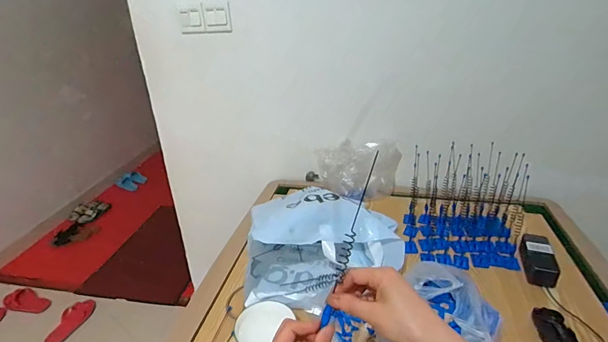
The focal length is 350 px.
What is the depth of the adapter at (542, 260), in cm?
81.8
